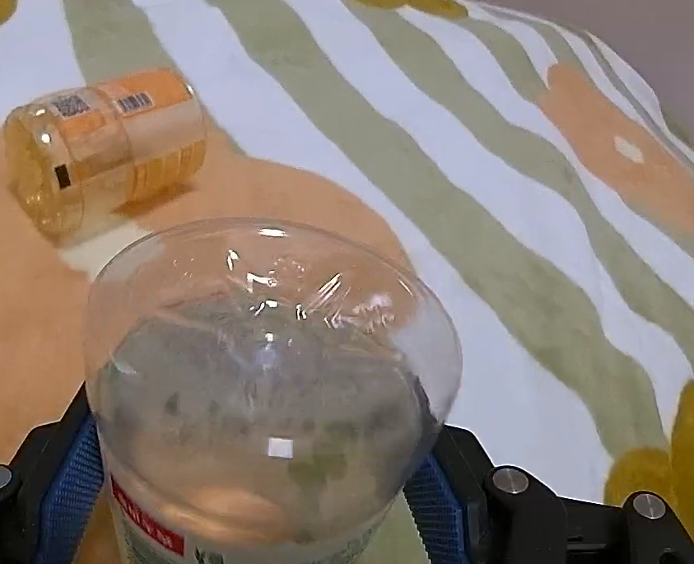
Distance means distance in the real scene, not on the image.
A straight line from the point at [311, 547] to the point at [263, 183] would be 22.0 centimetres long.
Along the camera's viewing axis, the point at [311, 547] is 7.8 centimetres out.
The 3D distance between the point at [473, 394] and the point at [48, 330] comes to 17.4 centimetres.
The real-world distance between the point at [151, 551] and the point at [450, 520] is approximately 5.4 centimetres.
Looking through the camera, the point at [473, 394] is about 21.0 centimetres away.
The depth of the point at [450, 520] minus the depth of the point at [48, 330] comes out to -8.7 centimetres.
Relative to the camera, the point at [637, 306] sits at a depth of 31.1 centimetres.
